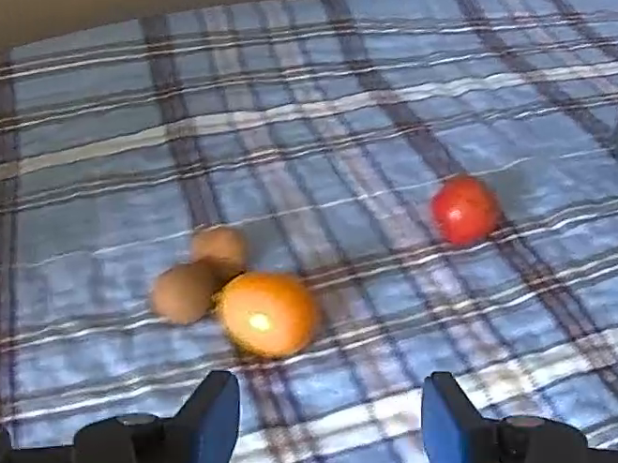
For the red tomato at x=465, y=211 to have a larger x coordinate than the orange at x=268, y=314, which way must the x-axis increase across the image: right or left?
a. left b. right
b.
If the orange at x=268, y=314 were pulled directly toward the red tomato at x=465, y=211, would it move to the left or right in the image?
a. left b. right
b.
